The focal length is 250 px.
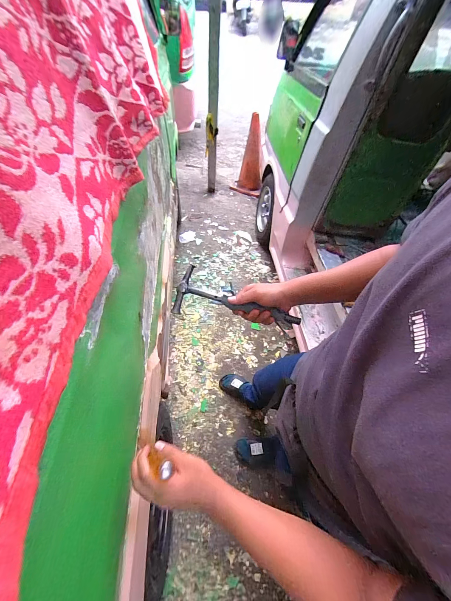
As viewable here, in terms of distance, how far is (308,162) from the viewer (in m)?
1.14

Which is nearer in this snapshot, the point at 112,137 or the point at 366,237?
the point at 112,137

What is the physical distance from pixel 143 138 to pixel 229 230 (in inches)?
56.68

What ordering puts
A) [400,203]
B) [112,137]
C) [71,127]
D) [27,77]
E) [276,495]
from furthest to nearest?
1. [400,203]
2. [276,495]
3. [112,137]
4. [71,127]
5. [27,77]

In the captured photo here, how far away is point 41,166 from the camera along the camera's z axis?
10.33 inches

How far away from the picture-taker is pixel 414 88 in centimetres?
91.0

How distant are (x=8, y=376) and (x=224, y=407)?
1.17 m

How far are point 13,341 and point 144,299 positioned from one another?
41.2 cm

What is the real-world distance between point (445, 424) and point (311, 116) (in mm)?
1348

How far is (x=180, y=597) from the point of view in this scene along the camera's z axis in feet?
2.85

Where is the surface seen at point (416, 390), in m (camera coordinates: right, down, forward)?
(0.149, 0.070, 0.193)

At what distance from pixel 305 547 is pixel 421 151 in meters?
1.44

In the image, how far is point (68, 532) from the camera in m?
0.39

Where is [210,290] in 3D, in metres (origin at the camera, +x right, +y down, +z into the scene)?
(-0.098, -0.070, 1.650)

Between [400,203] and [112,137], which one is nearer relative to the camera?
[112,137]

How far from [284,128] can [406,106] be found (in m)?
0.99

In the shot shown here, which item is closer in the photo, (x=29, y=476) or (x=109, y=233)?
(x=29, y=476)

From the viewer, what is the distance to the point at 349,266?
0.45 m

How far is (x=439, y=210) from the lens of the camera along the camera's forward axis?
238 millimetres

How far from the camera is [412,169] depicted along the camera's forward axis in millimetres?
1126

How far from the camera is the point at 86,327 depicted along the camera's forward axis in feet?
1.07

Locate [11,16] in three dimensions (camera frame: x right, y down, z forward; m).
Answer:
(-0.224, -0.298, 0.258)

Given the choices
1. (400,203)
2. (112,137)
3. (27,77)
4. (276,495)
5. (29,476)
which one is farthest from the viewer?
(400,203)
